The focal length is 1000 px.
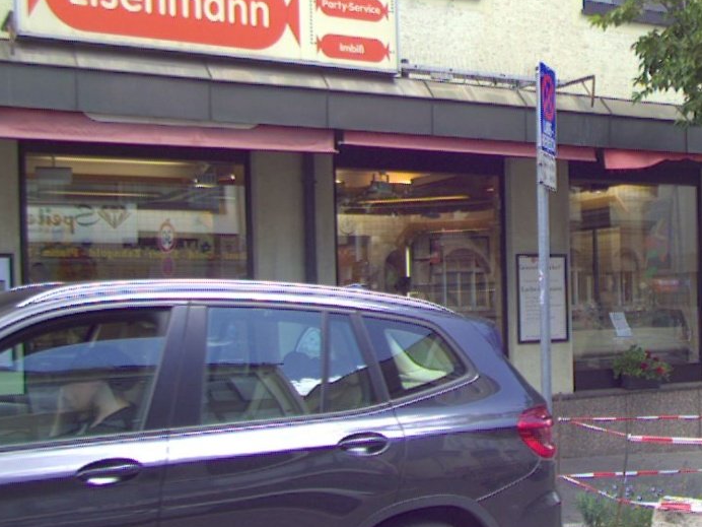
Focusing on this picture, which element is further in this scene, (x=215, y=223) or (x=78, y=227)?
(x=78, y=227)

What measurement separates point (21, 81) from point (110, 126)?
2.11 feet

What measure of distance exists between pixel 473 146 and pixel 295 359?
4.15 metres

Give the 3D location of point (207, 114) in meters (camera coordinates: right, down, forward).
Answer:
(-1.07, -1.08, 7.83)

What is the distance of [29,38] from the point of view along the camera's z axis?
24.5ft

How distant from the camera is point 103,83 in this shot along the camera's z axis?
295 inches

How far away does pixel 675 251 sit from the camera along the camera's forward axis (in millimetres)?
11707

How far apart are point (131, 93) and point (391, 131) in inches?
84.1

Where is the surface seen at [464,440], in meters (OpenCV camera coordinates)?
(0.51, 0.75, 4.35)

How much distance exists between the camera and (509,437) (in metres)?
4.50

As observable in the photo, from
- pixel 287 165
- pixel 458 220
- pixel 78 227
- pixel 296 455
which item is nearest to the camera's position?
pixel 296 455

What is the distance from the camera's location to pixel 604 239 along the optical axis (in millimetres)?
13908

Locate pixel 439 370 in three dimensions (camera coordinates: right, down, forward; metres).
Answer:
(0.40, 0.46, 4.43)

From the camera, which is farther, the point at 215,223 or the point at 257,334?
the point at 215,223

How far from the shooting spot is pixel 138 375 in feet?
13.2

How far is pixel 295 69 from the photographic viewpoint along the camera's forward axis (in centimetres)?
821

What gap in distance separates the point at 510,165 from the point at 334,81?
272 centimetres

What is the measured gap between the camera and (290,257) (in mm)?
9149

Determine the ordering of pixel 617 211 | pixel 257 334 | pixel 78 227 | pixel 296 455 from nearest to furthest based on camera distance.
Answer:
pixel 296 455 < pixel 257 334 < pixel 617 211 < pixel 78 227

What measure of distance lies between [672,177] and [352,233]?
6419mm

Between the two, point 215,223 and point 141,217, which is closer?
point 215,223

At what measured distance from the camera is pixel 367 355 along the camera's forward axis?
427cm

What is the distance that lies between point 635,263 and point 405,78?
4909 mm
